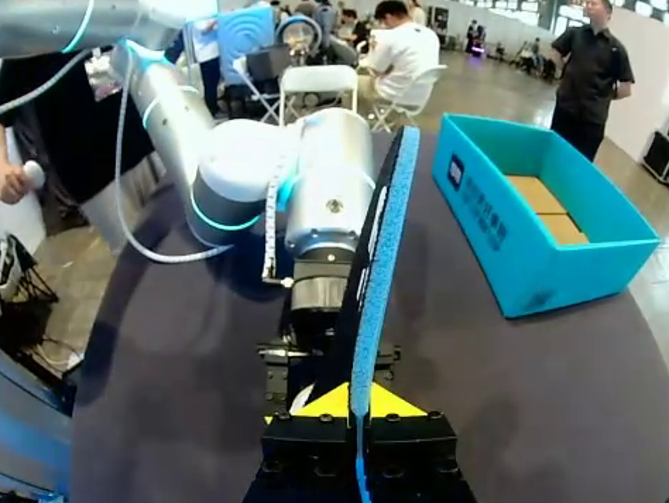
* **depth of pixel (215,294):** 15.9 in
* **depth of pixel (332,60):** 110.6 in
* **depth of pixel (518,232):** 12.3 in
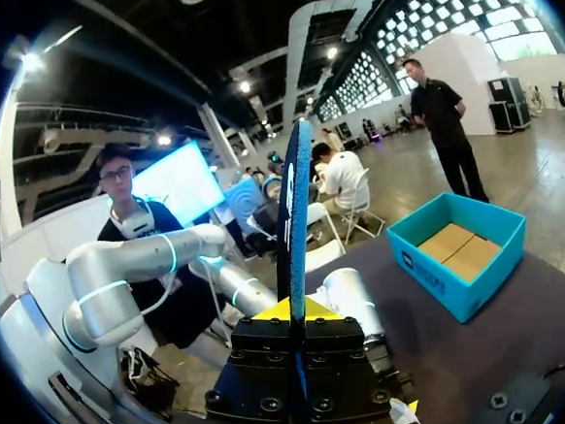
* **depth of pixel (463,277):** 15.1 in
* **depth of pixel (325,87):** 275.2 in
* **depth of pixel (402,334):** 14.8 in
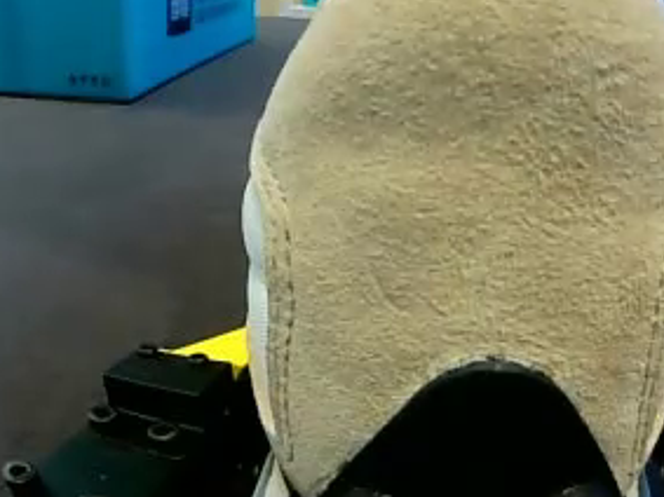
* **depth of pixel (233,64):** 20.9 in
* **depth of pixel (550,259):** 2.5 in
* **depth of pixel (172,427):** 3.2 in
